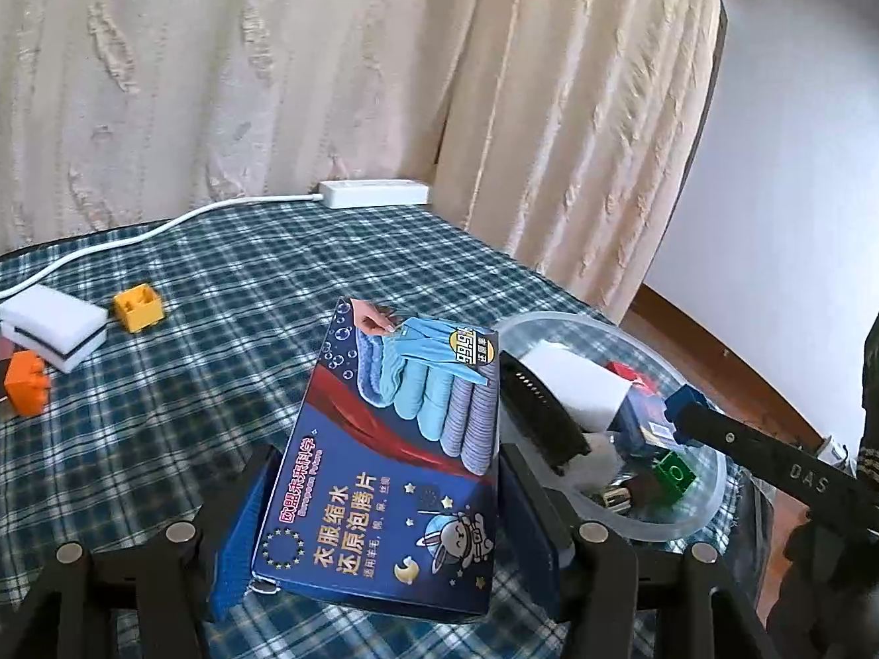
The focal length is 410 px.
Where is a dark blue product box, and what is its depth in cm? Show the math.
Location: (397, 465)
Edge pixels: (288, 439), (498, 484)
Size in the image = sqrt((498 - 288)^2 + (484 - 439)^2) = 215 px
Actual size: about 5.7 cm
Depth = focal length * actual size / size in the image = 410 * 5.7 / 215 = 10.9 cm
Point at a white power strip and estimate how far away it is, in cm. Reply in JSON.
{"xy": [373, 193], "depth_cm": 55.7}
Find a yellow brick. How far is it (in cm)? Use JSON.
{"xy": [139, 305], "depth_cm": 27.2}
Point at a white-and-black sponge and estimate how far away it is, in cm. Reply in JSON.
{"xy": [53, 327], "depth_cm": 21.2}
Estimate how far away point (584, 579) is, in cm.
6.3
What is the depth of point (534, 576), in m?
0.073
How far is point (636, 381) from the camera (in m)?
0.294
